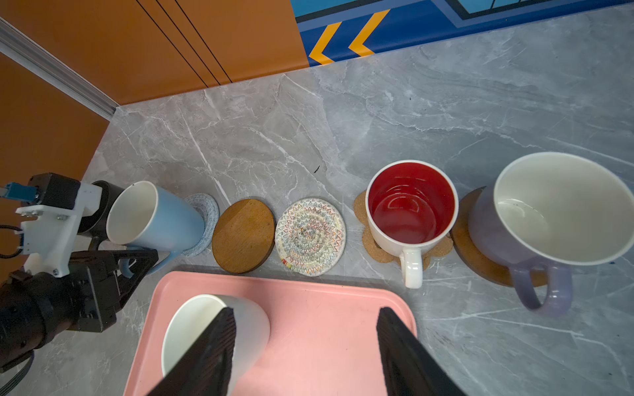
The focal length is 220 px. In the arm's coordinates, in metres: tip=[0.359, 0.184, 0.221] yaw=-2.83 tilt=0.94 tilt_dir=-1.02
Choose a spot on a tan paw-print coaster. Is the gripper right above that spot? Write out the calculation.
Tan paw-print coaster: pixel (439, 253)
Spot straight below the gripper: (358, 306)
Offset right in the image ≈ 0.101 m
Offset up in the image ≈ 0.054 m
Image right, in the arm's axes = (cos(yaw), sin(yaw)) = (cos(-2.83), sin(-2.83)) = (-0.952, -0.307)
Image up, in the arm's axes = (-sin(yaw), cos(yaw)) = (0.307, -0.952)
Move = offset right · image right + offset up · image up = 0.101 · (-0.952, -0.307) + 0.054 · (0.307, -0.952) = (-0.080, -0.082) m
Goal = tip + move = (0.359, 0.184) + (-0.080, -0.082) = (0.279, 0.102) m
Length of the move = √((-0.080)² + (-0.082)²) = 0.115 m
Lined up (within 0.02 m)? 0.115 ≥ 0.02, so no
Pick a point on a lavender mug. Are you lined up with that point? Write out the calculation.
Lavender mug: pixel (551, 219)
Spot straight below the gripper: (358, 306)
Offset right in the image ≈ 0.208 m
Offset up in the image ≈ 0.077 m
Image right, in the arm's axes = (cos(yaw), sin(yaw)) = (cos(-2.83), sin(-2.83)) = (-0.952, -0.307)
Image up, in the arm's axes = (-sin(yaw), cos(yaw)) = (0.307, -0.952)
Move = offset right · image right + offset up · image up = 0.208 · (-0.952, -0.307) + 0.077 · (0.307, -0.952) = (-0.174, -0.137) m
Goal = tip + move = (0.359, 0.184) + (-0.174, -0.137) = (0.185, 0.047) m
Length of the move = √((-0.174)² + (-0.137)²) = 0.221 m
Lined up (within 0.02 m)? 0.221 ≥ 0.02, so no
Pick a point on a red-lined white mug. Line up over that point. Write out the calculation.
Red-lined white mug: pixel (410, 194)
Spot straight below the gripper: (358, 306)
Offset right in the image ≈ 0.079 m
Offset up in the image ≈ 0.121 m
Image right, in the arm's axes = (cos(yaw), sin(yaw)) = (cos(-2.83), sin(-2.83)) = (-0.952, -0.307)
Image up, in the arm's axes = (-sin(yaw), cos(yaw)) = (0.307, -0.952)
Move = offset right · image right + offset up · image up = 0.079 · (-0.952, -0.307) + 0.121 · (0.307, -0.952) = (-0.038, -0.139) m
Goal = tip + move = (0.359, 0.184) + (-0.038, -0.139) = (0.321, 0.045) m
Length of the move = √((-0.038)² + (-0.139)²) = 0.144 m
Lined up before the move (within 0.02 m)? 0.144 ≥ 0.02, so no
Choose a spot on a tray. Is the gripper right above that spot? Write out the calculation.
Tray: pixel (322, 356)
Spot straight below the gripper: (358, 306)
Offset right in the image ≈ -0.047 m
Offset up in the image ≈ -0.050 m
Image right, in the arm's axes = (cos(yaw), sin(yaw)) = (cos(-2.83), sin(-2.83)) = (-0.952, -0.307)
Image up, in the arm's axes = (-sin(yaw), cos(yaw)) = (0.307, -0.952)
Move = offset right · image right + offset up · image up = -0.047 · (-0.952, -0.307) + (-0.050) · (0.307, -0.952) = (0.029, 0.062) m
Goal = tip + move = (0.359, 0.184) + (0.029, 0.062) = (0.388, 0.246) m
Length of the move = √(0.029² + 0.062²) = 0.068 m
Lined up (within 0.02 m)? 0.068 ≥ 0.02, so no
